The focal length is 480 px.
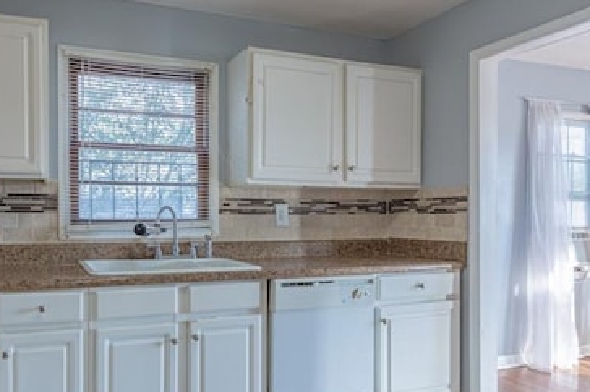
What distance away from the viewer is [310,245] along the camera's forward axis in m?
3.25

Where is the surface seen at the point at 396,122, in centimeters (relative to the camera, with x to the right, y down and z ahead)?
(62, -46, 326)

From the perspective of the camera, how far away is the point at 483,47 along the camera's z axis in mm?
2963

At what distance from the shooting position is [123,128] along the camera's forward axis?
2.69 m

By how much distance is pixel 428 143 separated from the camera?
3.30 meters

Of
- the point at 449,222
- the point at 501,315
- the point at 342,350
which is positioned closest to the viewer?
the point at 342,350

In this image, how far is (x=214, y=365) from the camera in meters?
2.24

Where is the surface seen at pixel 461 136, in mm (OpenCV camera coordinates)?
(949, -343, 3078)

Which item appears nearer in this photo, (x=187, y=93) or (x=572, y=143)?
(x=187, y=93)

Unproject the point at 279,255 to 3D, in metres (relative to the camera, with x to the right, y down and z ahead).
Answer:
(-0.11, 0.38, 3.12)

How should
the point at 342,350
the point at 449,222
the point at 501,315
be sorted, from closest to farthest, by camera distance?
the point at 342,350 → the point at 449,222 → the point at 501,315

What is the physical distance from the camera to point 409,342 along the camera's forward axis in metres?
2.83

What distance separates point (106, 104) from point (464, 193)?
2147 millimetres

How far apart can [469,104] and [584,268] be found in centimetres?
224

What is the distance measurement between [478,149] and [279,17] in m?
1.43

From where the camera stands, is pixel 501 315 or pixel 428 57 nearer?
pixel 428 57

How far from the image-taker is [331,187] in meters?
3.07

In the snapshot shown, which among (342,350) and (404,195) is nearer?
(342,350)

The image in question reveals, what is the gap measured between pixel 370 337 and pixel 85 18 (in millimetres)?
2363

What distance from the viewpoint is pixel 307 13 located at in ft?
10.2

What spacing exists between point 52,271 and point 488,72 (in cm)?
260

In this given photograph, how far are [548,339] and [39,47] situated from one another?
403 centimetres

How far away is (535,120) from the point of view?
4169mm
